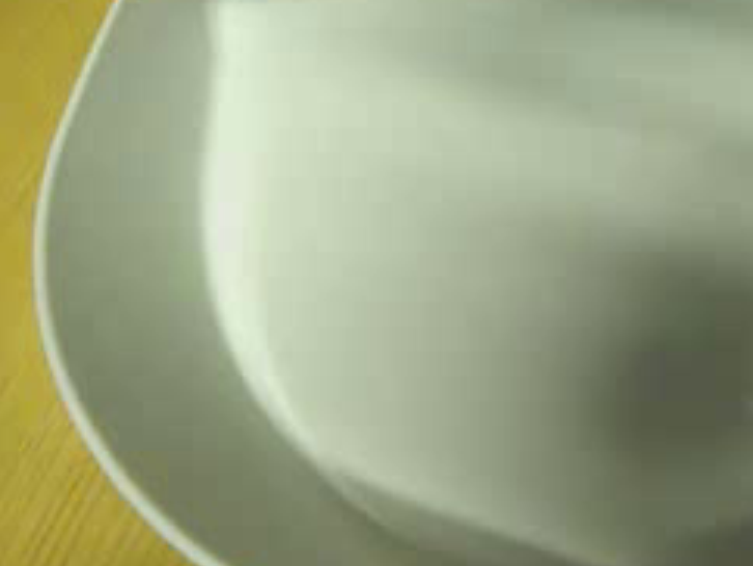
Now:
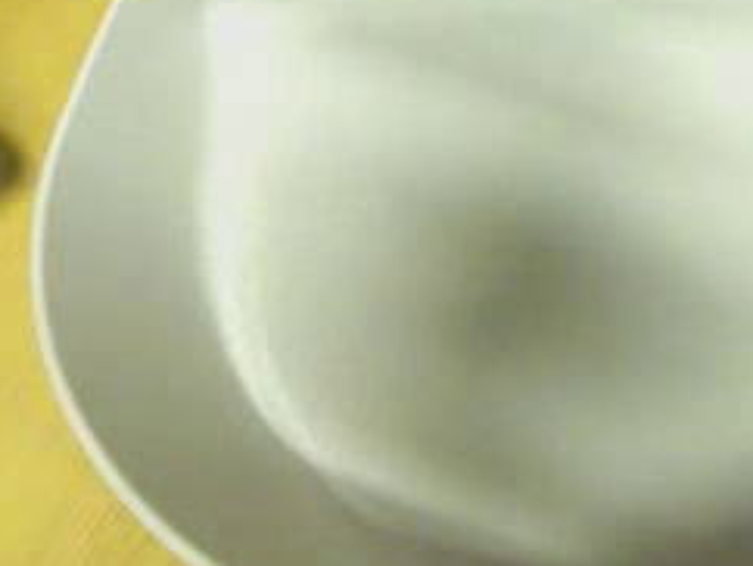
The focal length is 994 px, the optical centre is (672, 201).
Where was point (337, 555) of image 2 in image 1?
moved
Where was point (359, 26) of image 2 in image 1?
moved
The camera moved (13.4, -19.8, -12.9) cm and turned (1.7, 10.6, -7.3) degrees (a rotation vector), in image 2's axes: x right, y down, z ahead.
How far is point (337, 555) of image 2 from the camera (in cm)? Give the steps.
Same point in image 1: it moved, so can't triangulate
Estimated depth ≈ 13.7 cm
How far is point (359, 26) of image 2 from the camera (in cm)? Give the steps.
Same point in image 1: it moved, so can't triangulate
Estimated depth ≈ 17.7 cm
